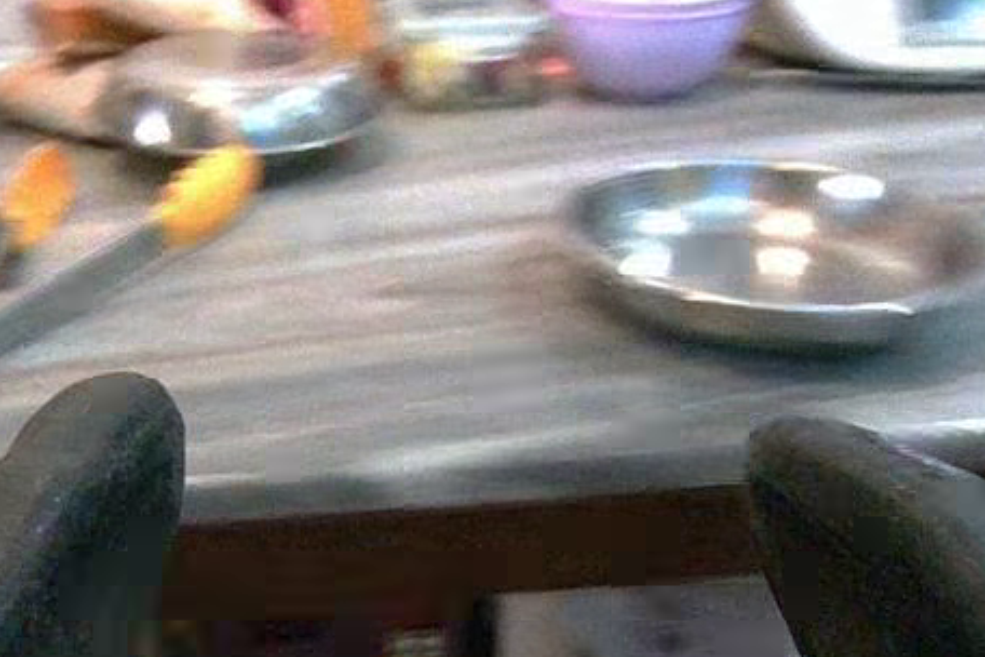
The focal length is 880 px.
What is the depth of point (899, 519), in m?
0.076
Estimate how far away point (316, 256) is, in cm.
41.1
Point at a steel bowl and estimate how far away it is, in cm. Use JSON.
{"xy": [752, 253], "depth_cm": 37.6}
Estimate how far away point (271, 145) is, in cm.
47.2
